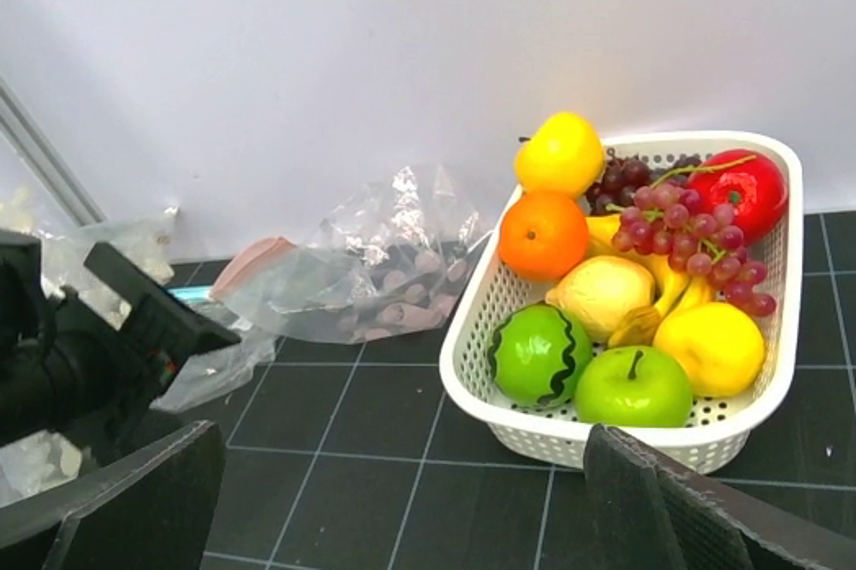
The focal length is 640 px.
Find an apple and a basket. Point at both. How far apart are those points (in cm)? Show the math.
Apple: at (633, 386), depth ≈ 43.4 cm
Basket: at (549, 435), depth ≈ 41.5 cm
Gap across the image ≈ 6.8 cm
Depth gap = 43.4 - 41.5 = 1.9 cm
Total distance = √(gap across the image² + depth gap²) = √(6.8² + 1.9²) = 7.1 cm
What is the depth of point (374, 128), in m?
0.681
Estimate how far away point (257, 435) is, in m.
0.617
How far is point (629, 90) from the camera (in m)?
0.583
